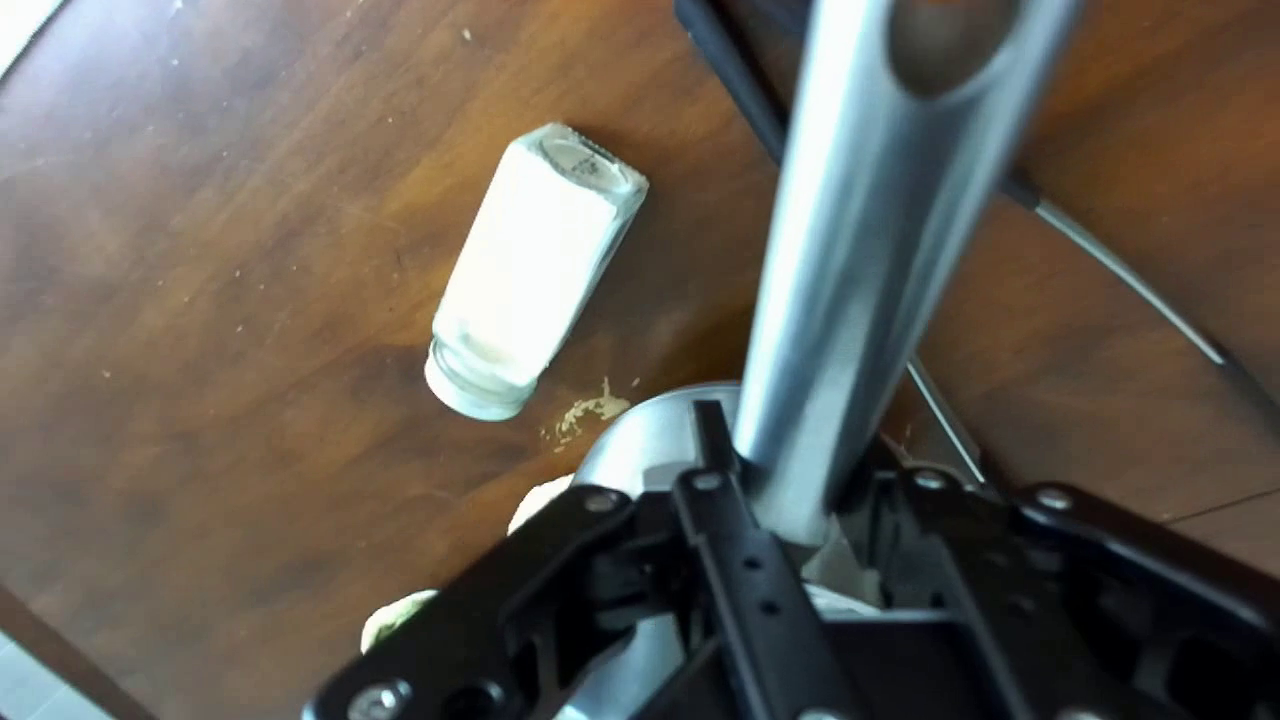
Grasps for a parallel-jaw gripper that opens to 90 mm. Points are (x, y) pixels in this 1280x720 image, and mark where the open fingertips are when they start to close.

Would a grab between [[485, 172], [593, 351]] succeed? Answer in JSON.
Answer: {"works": true}

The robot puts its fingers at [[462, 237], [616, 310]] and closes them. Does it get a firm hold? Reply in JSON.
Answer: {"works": true}

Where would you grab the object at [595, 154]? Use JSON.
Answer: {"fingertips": [[465, 229], [613, 321]]}

